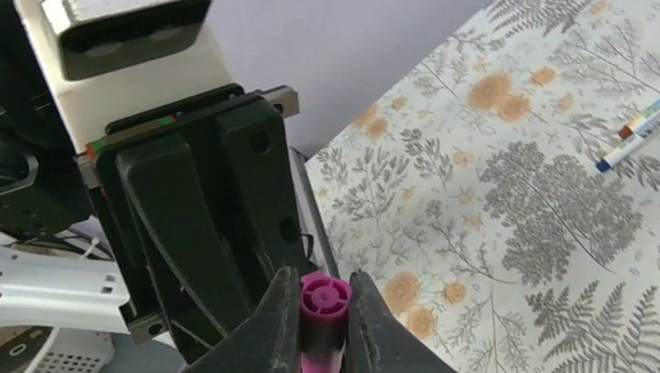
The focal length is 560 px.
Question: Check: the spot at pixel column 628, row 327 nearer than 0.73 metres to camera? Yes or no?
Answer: Yes

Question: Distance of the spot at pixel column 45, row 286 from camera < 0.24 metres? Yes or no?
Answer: No

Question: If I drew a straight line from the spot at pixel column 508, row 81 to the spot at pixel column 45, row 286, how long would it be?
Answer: Approximately 0.454 metres

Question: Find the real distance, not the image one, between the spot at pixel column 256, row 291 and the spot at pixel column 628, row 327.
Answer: Approximately 0.287 metres

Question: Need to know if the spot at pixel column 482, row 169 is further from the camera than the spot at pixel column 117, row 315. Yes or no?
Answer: Yes

